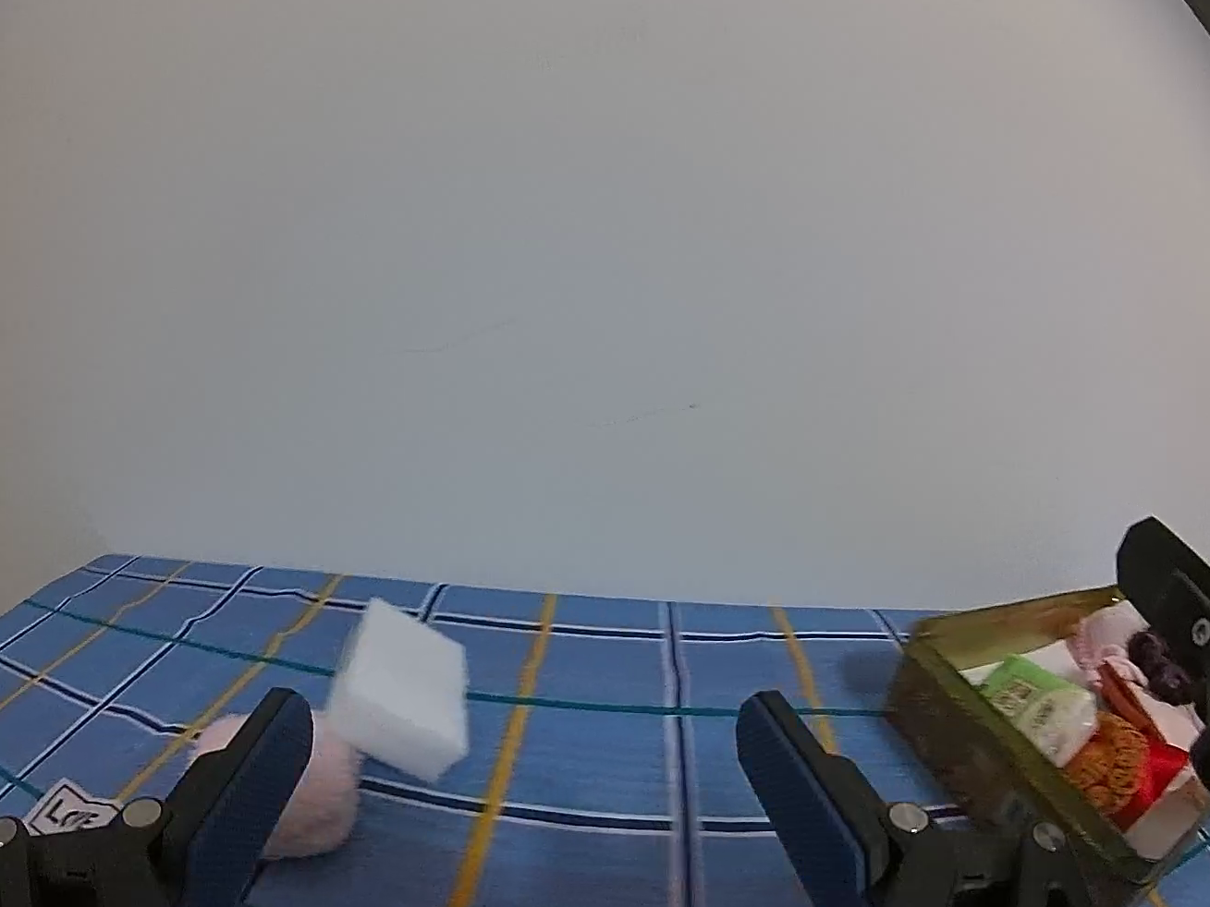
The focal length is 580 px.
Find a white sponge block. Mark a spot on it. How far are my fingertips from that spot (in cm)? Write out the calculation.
Where the fingertips would meet: at (519, 677), depth ~ 13.1 cm
White sponge block: at (400, 682), depth ~ 22.4 cm
Forward = object depth - fingertip depth = 22.4 - 13.1 = 9.3 cm
Right of the fingertips ~ -4.8 cm
Down from the fingertips ~ 2.8 cm
Straight-line distance = sqrt(forward**2 + right**2 + down**2) = sqrt(9.3**2 + (-4.8)**2 + 2.8**2) = 10.8 cm
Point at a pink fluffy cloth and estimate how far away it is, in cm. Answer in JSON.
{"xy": [318, 819], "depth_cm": 16.5}
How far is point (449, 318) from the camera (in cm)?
33.2
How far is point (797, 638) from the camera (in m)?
0.319
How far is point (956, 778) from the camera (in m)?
0.187
